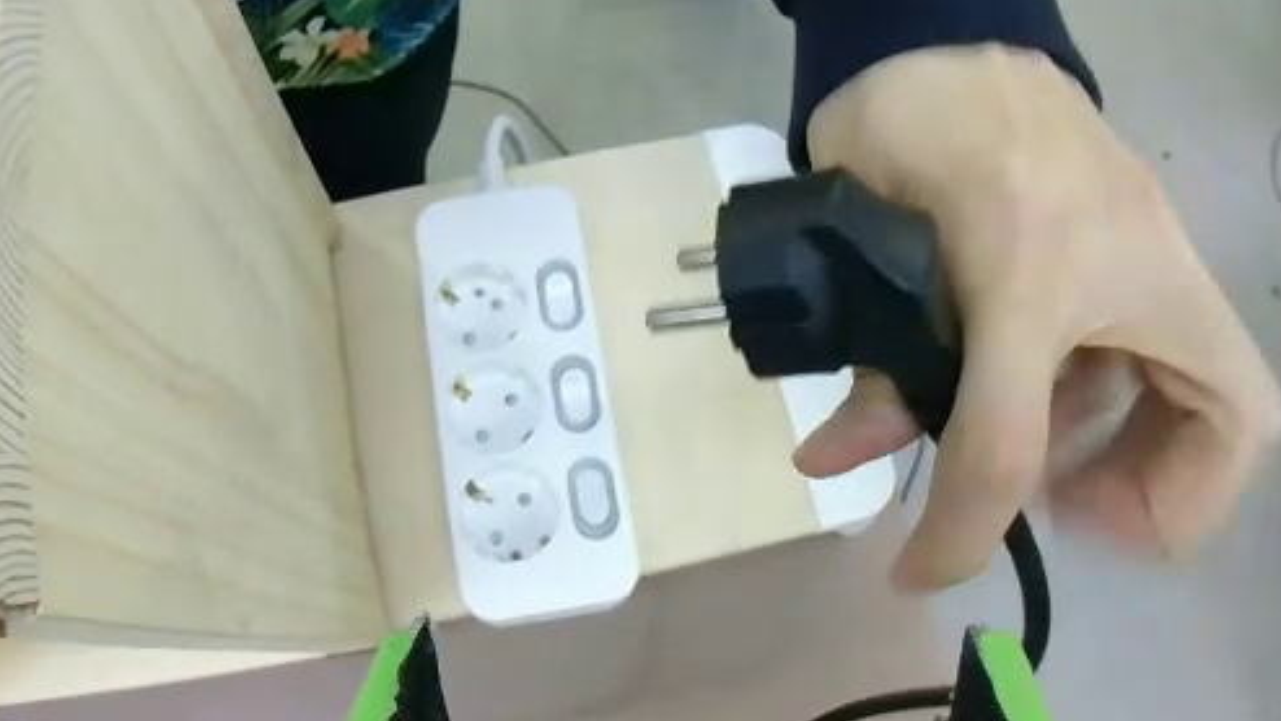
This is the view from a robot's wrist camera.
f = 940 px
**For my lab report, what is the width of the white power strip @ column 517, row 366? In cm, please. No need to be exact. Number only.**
7

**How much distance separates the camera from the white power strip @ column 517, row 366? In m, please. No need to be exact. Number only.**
0.37

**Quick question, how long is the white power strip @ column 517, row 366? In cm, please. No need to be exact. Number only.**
17

